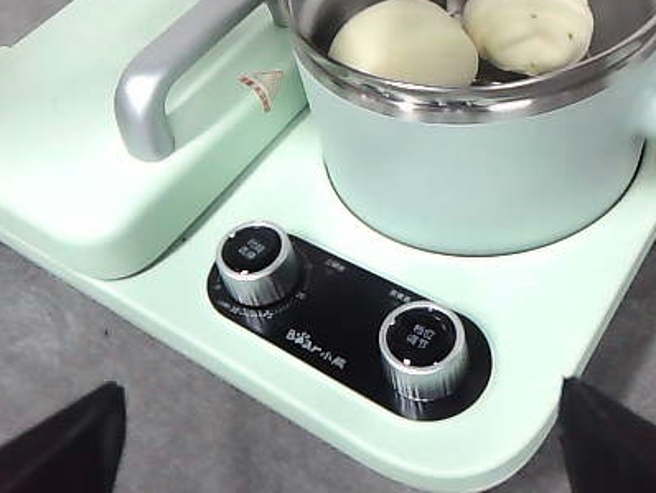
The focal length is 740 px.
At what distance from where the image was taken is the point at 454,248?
319mm

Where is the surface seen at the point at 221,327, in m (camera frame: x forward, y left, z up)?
(0.320, 0.045, -0.035)

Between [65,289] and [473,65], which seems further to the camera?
[65,289]

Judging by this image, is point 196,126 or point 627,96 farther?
point 196,126

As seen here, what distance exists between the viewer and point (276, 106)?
0.38 meters

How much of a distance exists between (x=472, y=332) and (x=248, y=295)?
0.309 feet

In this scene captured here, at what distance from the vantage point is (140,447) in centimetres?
35.3

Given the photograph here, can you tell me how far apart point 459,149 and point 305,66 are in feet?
0.23

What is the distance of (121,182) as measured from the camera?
0.34m

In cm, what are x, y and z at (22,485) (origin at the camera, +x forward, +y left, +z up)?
(9.1, 3.7, -2.9)

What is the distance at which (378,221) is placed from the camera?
0.33 meters

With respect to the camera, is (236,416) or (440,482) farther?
(236,416)

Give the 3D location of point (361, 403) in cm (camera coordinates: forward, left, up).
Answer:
(28.6, -1.3, -6.0)

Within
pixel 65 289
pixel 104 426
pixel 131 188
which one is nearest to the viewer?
pixel 104 426

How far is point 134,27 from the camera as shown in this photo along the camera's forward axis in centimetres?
41.5

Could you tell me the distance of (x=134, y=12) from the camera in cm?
42.6

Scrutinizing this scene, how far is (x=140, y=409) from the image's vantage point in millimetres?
365

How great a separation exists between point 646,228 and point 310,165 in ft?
0.52

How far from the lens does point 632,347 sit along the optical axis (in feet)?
1.12

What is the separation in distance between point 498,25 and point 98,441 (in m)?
0.27

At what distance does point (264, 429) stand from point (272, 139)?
0.14m

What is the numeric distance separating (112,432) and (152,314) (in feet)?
0.71

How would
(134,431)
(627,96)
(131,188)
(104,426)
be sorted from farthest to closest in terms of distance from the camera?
(134,431) > (131,188) > (627,96) > (104,426)
